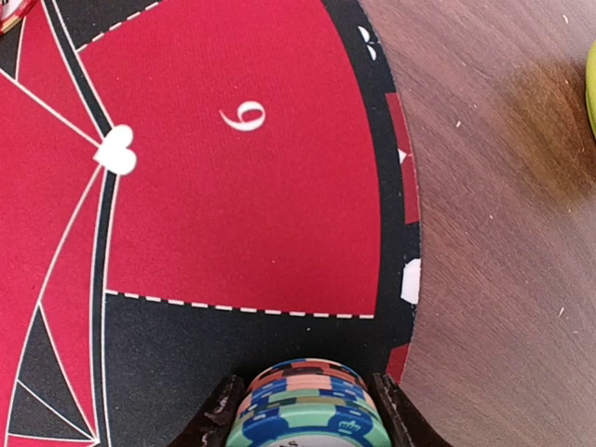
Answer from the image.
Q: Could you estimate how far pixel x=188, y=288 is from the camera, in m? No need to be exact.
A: Somewhere near 0.09 m.
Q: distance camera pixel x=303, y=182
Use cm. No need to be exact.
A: 10 cm, roughly.
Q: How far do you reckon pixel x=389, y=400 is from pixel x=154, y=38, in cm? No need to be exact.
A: Best guess: 13 cm.
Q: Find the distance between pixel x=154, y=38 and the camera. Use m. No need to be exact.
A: I'd say 0.09 m.
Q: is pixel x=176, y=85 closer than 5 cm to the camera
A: no
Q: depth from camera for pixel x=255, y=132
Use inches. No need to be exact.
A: I'd say 4 in.
